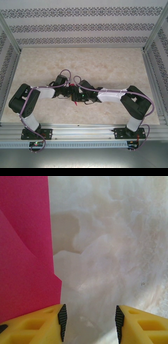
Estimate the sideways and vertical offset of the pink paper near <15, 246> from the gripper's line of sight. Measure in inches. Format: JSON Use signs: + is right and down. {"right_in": -1.4, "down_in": -2.0}
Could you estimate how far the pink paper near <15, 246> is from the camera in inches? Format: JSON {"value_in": 2.6}
